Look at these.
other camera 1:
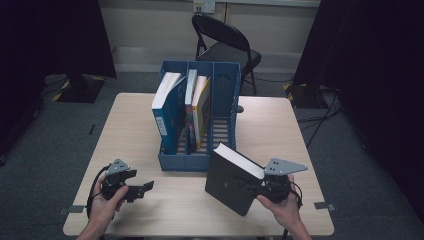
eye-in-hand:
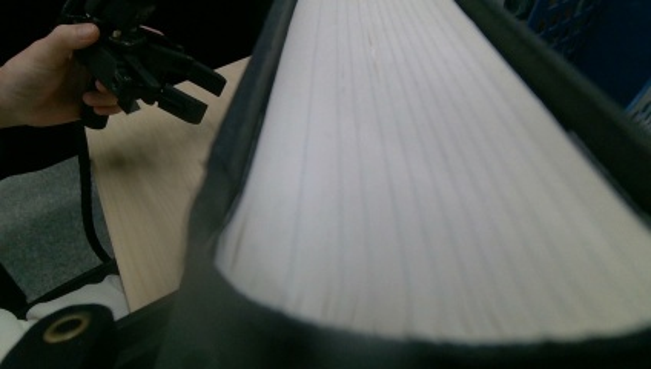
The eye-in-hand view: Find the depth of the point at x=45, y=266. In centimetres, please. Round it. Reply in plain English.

Looks like 118cm.

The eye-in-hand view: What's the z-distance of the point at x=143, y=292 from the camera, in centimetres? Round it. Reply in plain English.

Looks like 26cm.

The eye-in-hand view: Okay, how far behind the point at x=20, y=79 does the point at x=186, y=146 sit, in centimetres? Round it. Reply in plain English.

Estimated 10cm.

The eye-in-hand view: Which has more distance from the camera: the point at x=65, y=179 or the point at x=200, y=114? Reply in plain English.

The point at x=65, y=179 is the more distant one.

